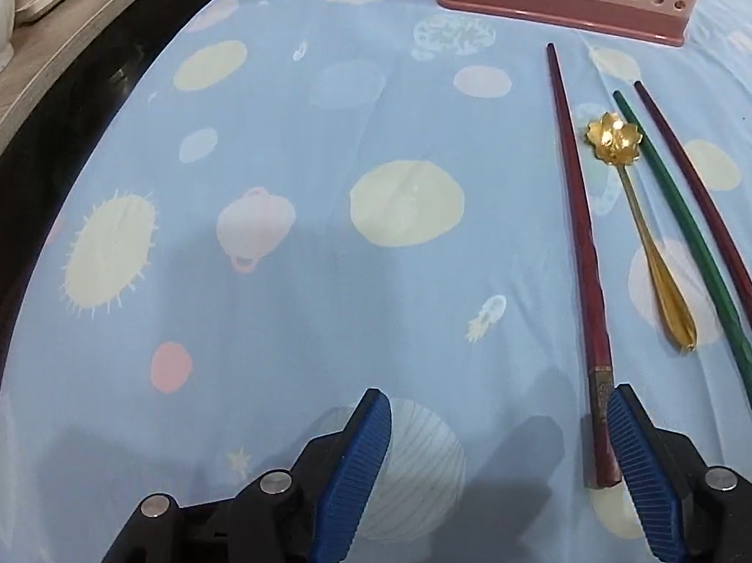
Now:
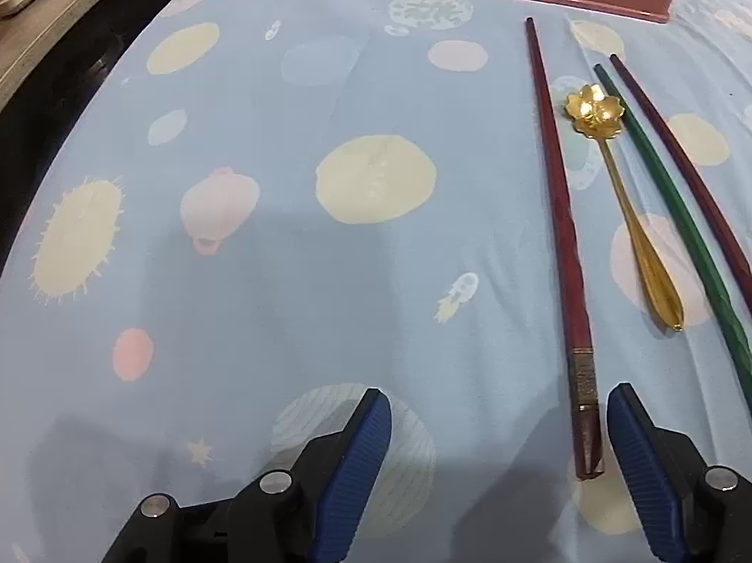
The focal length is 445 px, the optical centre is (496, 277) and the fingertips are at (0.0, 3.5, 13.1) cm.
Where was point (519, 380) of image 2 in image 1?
[543, 398]
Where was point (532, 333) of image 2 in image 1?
[556, 353]
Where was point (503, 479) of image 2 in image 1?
[526, 490]
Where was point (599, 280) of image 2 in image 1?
[618, 302]
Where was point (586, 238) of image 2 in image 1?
[606, 262]
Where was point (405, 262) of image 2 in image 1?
[436, 284]
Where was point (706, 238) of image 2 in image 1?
[717, 261]
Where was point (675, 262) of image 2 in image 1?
[689, 284]
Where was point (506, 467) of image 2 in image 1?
[530, 479]
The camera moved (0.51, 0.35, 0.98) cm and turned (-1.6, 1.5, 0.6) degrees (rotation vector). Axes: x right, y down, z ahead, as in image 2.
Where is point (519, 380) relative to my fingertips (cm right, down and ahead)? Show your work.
In image 1: (543, 398)
Lens distortion: too large to triangulate
Depth ≈ 13.3 cm
Right of the camera = (x − centre x) × depth ÷ focal length = (519 − 496) × 13.3 ÷ 445 = 0.7 cm
Down from the camera = (y − centre y) × depth ÷ focal length = (380 − 277) × 13.3 ÷ 445 = 3.1 cm
Offset = (right, down, depth) − fingertips = (0.7, 3.1, 13.3) − (0.0, 3.5, 13.1) = (0.7, -0.4, 0.2) cm
Between the fingers? yes
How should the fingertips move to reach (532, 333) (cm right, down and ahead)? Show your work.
In image 1: (556, 353)
Lens distortion: small
With the camera's turn undone = (556, 353) rotated by (1.6, -1.5, -0.6) degrees = (545, 339)
Parallax in x = 545 − 532 = 13 px
Pixels from centre = 545 − 496 = 49 px
Depth = (focal length × move right − pixels from centre × move ahead) ÷ parallax = (445 × 0.51 − 49 × 0.98) ÷ 13 = (226.95 − 48.02) ÷ 13 = 178.93 ÷ 13 = 13.8 cm
Right of the camera = (x − centre x) × depth ÷ focal length = (532 − 496) × 13.8 ÷ 445 = 1.1 cm
Down from the camera = (y − centre y) × depth ÷ focal length = (333 − 277) × 13.8 ÷ 445 = 1.7 cm
Offset = (right, down, depth) − fingertips = (1.1, 1.7, 13.8) − (0.0, 3.5, 13.1) = (1.1, -1.8, 0.7) cm
Between the fingers? maybe
